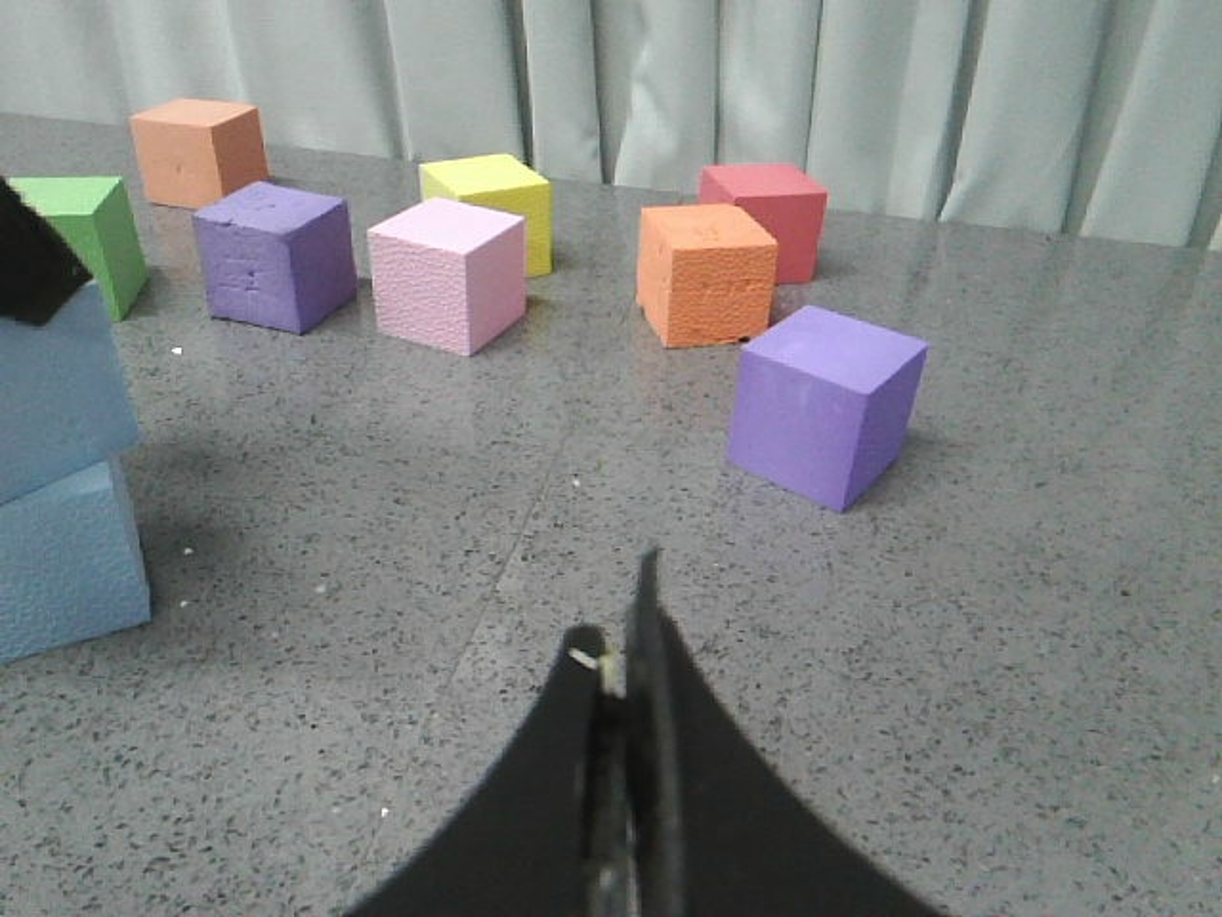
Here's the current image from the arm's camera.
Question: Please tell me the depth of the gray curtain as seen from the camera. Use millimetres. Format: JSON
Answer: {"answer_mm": 670}

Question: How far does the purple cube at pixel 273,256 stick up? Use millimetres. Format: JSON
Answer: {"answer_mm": 60}

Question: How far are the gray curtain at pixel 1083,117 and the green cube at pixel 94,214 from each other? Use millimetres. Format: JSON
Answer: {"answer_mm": 638}

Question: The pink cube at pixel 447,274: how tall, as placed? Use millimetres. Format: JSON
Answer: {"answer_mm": 61}

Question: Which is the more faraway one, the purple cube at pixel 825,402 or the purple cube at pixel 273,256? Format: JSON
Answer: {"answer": "purple cube at pixel 273,256"}

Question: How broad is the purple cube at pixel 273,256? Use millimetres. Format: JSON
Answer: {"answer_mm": 78}

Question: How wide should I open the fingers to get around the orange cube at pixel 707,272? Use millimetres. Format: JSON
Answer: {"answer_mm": 82}

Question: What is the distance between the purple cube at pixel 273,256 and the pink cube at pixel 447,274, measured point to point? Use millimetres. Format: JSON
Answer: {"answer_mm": 95}

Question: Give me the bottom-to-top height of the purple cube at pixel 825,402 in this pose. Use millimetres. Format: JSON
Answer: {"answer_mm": 60}

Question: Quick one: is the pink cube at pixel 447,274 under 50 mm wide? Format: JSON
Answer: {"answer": false}

